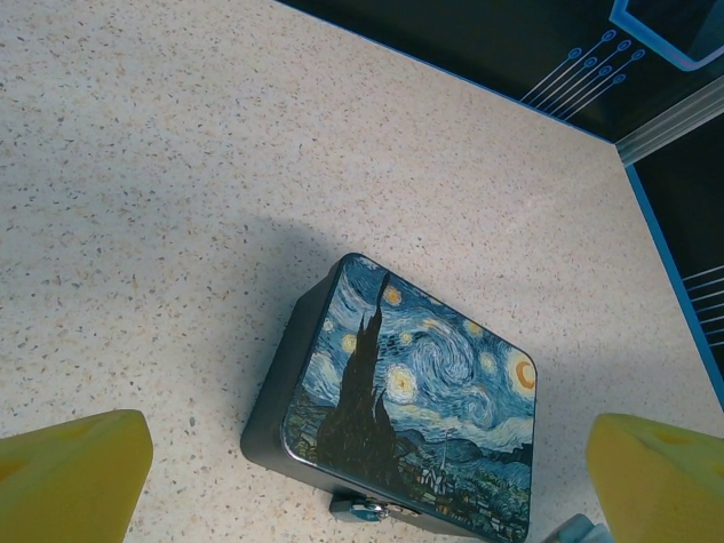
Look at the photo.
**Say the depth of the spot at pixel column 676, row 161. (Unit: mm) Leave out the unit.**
760

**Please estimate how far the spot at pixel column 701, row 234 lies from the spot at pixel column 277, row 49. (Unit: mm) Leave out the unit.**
716

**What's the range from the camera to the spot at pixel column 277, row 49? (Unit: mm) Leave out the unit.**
426

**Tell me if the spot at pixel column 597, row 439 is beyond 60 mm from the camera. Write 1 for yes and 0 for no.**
1

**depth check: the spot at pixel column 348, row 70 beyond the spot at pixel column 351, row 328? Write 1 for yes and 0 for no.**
1

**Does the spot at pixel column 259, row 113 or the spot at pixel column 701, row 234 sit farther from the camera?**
spot at pixel column 701, row 234

